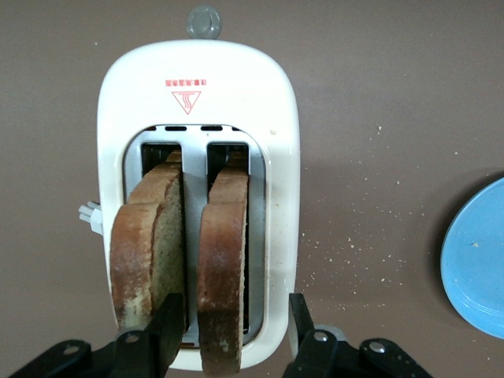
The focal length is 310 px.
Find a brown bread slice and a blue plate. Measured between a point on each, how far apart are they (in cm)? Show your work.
Brown bread slice: at (221, 263), depth ≈ 13.1 cm
Blue plate: at (473, 247), depth ≈ 34.2 cm
Offset in the image plane ≈ 26.4 cm
Depth offset = 34.2 - 13.1 = 21.1 cm
Straight-line distance = √(offset in the image plane² + depth offset²) = √(26.4² + 21.1²) = 33.8 cm
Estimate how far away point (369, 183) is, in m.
0.342
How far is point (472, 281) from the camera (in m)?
0.349
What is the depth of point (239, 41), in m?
0.321
